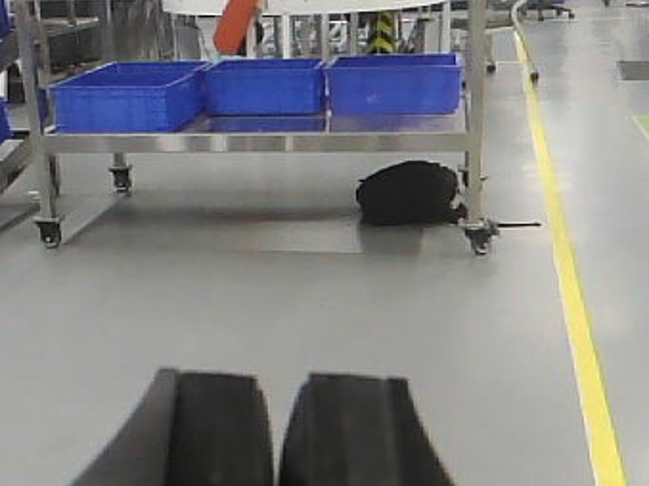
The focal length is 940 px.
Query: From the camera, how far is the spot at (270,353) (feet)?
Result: 7.3 feet
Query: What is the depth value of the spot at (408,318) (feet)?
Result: 7.9 feet
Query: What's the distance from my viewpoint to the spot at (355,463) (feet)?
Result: 0.3 feet
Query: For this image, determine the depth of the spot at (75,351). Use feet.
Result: 7.4 feet
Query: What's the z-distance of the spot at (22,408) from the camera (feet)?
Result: 6.5 feet
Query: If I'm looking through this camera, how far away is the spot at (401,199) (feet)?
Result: 10.1 feet
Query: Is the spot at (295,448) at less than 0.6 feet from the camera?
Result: yep
